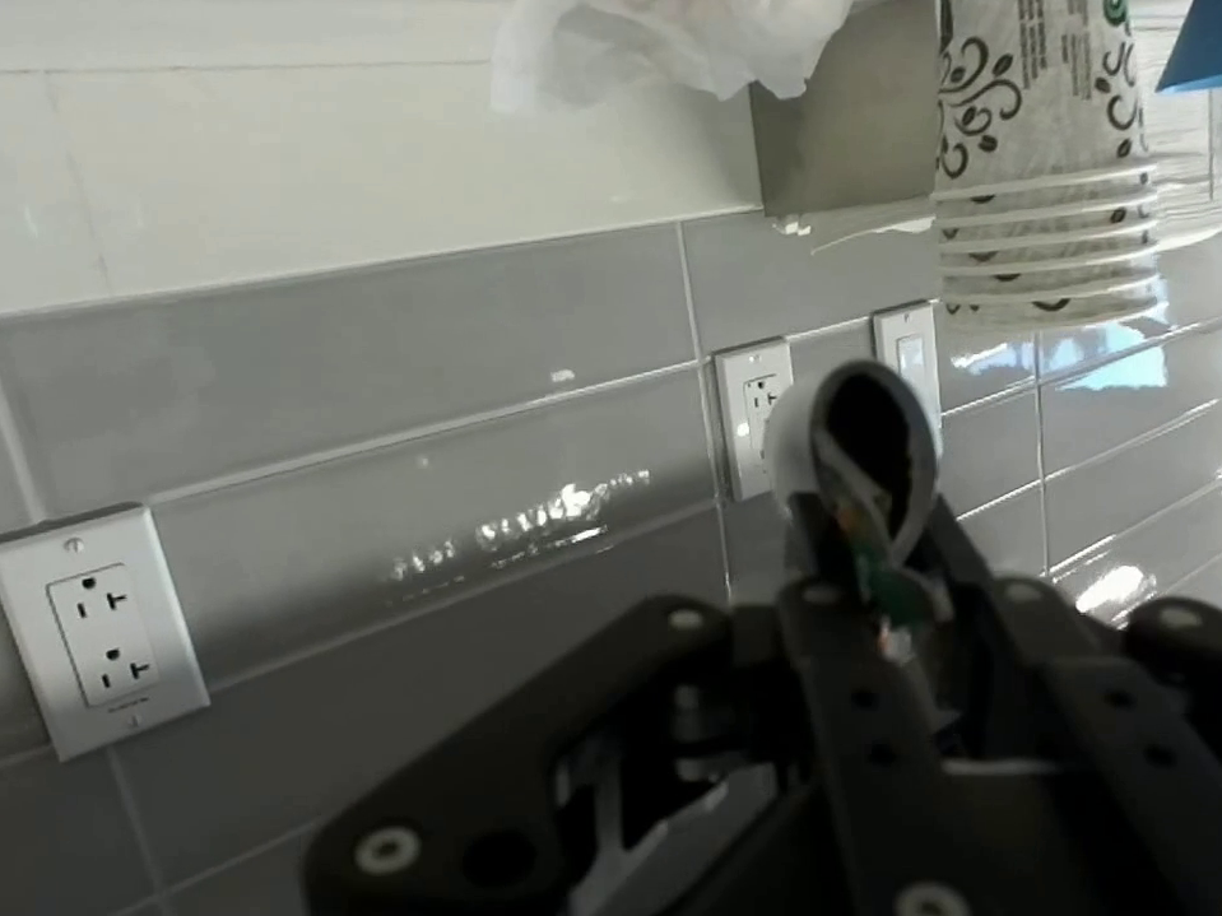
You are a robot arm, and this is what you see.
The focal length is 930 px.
> What's the biggest dimension of the wall outlet @ (79, 568), in centimetres?
11.5
